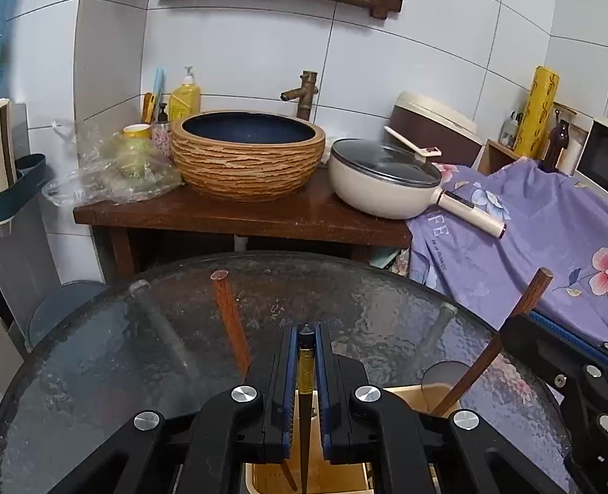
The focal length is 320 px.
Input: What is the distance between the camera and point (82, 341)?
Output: 33.5 cm
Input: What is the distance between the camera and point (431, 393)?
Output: 18.7 cm
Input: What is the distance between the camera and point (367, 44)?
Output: 85.3 cm
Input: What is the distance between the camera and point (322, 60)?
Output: 87.9 cm
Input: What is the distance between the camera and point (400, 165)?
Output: 71.4 cm
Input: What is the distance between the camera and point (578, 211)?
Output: 64.5 cm
